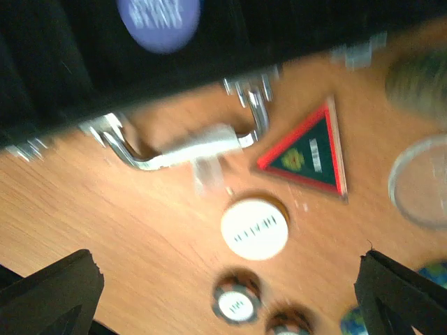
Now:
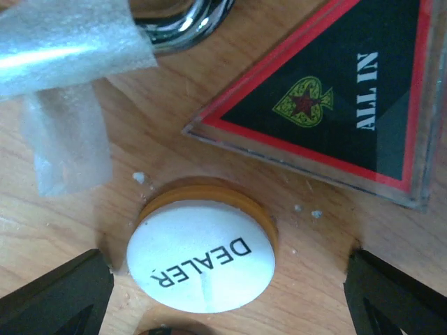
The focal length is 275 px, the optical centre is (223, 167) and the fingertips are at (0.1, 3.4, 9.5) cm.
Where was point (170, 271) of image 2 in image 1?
[240, 232]
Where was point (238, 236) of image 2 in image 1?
[270, 214]
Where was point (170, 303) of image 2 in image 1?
[239, 253]
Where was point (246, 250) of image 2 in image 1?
[274, 221]
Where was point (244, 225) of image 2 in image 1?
[273, 210]
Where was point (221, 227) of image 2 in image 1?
[263, 211]
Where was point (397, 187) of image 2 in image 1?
[334, 189]
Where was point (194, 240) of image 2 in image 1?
[251, 217]
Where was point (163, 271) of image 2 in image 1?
[237, 233]
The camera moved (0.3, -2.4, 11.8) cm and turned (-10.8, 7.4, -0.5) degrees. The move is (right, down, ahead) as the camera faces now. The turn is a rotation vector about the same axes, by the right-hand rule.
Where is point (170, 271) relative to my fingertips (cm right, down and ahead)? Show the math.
Same point in image 1: (240, 232)
Lens distortion: small
Corrected for the turn = (240, 232) rotated by (10.8, -7.4, 0.5) degrees = (204, 179)
Shift in y = 179 - 271 = -92 px
Pixels from centre = 179 - 167 = 12 px
Depth = (focal length * move down - pixels from centre * move ahead) / shift = (275 * (-2.4) - 12 * 11.8) / (-92) = (-660 - 141.6) / (-92) = -801.6 / (-92) = 8.7 cm
Right of the camera = (x - centre x) * depth / focal length = (170 - 223) * 8.7 / 275 = -1.7 cm
Down from the camera = (y - centre y) * depth / focal length = (271 - 167) * 8.7 / 275 = 3.3 cm
From the fingertips = (right, down, depth) - fingertips = (-1.7, 3.3, 8.7) - (0.1, 3.4, 9.5) = (-1.8, -0.1, -0.8) cm
Would the fingertips close on that exact spot? yes
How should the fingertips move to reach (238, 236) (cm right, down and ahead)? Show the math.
Same point in image 1: (270, 214)
Lens distortion: small
Corrected for the turn = (270, 214) rotated by (10.8, -7.4, 0.5) degrees = (233, 162)
Shift in y = 162 - 236 = -74 px
Pixels from centre = 162 - 167 = -5 px
Depth = (focal length * move down - pixels from centre * move ahead) / shift = (275 * (-2.4) - (-5) * 11.8) / (-74) = (-660 - (-59)) / (-74) = -601 / (-74) = 8.1 cm
Right of the camera = (x - centre x) * depth / focal length = (238 - 223) * 8.1 / 275 = 0.4 cm
Down from the camera = (y - centre y) * depth / focal length = (236 - 167) * 8.1 / 275 = 2.0 cm
From the fingertips = (right, down, depth) - fingertips = (0.4, 2.0, 8.1) - (0.1, 3.4, 9.5) = (0.3, -1.4, -1.4) cm
Would the fingertips close on that exact spot? no
